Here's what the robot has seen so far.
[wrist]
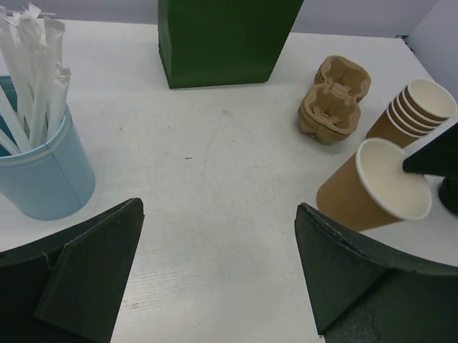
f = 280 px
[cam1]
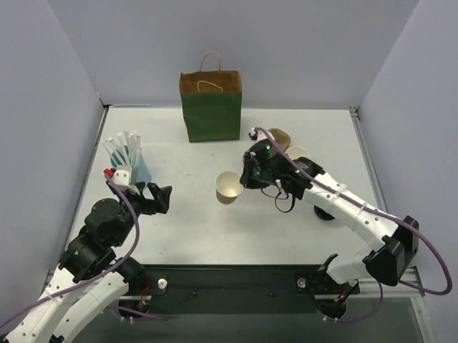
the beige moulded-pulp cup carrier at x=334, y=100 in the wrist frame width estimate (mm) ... 105
